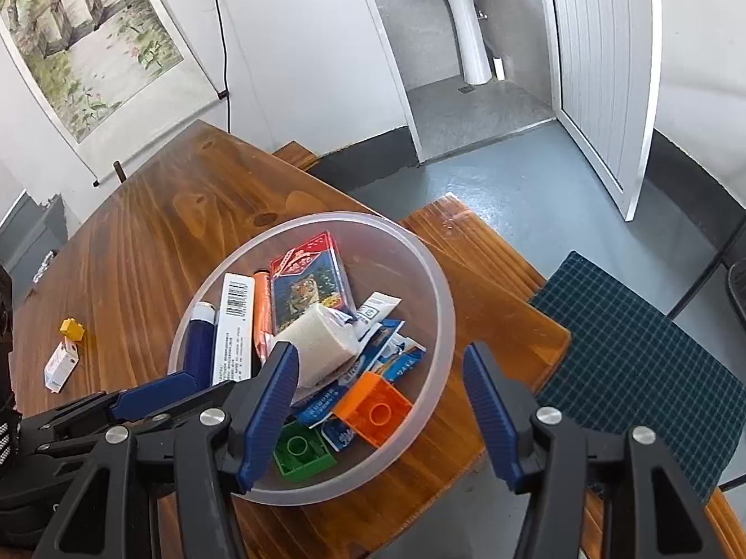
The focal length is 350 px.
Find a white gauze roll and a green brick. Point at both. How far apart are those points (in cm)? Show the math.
White gauze roll: pixel (319, 346), depth ~ 18.4 cm
Green brick: pixel (302, 453), depth ~ 17.3 cm
Gap across the image ~ 6.4 cm
Depth gap = 18.4 - 17.3 = 1.1 cm
Total distance = sqrt(gap across the image**2 + depth gap**2) = sqrt(6.4**2 + 1.1**2) = 6.5 cm
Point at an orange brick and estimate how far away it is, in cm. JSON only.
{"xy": [375, 411], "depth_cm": 17.0}
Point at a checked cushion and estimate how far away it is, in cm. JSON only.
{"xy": [640, 365], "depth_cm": 37.1}
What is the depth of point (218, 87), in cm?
109.3
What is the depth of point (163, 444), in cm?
6.5
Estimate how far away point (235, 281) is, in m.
0.235
